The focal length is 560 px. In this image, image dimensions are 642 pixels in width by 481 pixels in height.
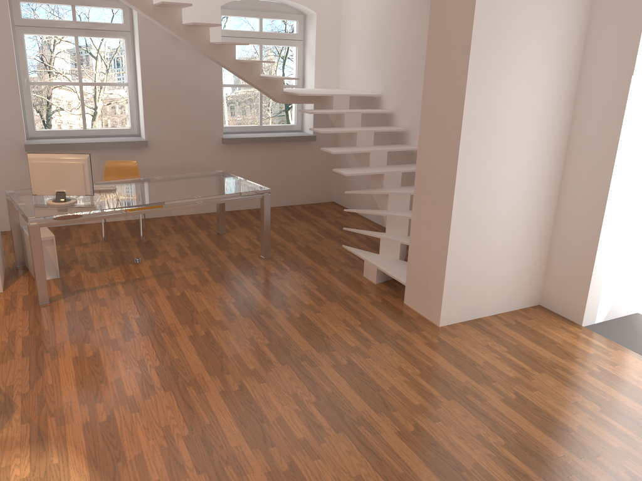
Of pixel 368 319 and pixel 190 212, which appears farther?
pixel 190 212

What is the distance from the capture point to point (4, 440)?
302 cm

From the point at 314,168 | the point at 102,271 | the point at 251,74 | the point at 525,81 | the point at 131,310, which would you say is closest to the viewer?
the point at 525,81

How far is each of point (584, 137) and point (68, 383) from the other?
4.16 metres

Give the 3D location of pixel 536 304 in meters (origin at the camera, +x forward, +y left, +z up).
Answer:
(4.96, -1.93, -0.57)

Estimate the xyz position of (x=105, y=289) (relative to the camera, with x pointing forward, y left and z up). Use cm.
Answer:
(498, 193, -43)

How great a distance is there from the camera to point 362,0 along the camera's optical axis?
7.02 meters

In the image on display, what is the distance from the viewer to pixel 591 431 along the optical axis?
3265 millimetres

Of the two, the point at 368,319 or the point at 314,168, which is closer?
the point at 368,319

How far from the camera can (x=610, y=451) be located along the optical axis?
3099 mm

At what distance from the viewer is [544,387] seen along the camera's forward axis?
12.1 feet

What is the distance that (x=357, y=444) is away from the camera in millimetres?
3081

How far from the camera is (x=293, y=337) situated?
4.23 meters

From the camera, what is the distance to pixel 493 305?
4706 mm

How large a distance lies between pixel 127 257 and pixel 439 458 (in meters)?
3.96

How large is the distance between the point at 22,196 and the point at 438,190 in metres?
3.67

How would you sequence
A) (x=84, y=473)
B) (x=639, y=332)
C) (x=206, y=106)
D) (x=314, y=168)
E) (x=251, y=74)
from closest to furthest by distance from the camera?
(x=84, y=473)
(x=639, y=332)
(x=251, y=74)
(x=206, y=106)
(x=314, y=168)

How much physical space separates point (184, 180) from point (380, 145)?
2213mm

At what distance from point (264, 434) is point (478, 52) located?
2886mm

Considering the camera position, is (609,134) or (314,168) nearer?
(609,134)

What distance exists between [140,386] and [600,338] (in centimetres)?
347

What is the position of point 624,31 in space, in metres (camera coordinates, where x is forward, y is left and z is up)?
(3.99, -2.18, 1.50)

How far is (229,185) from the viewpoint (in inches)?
227
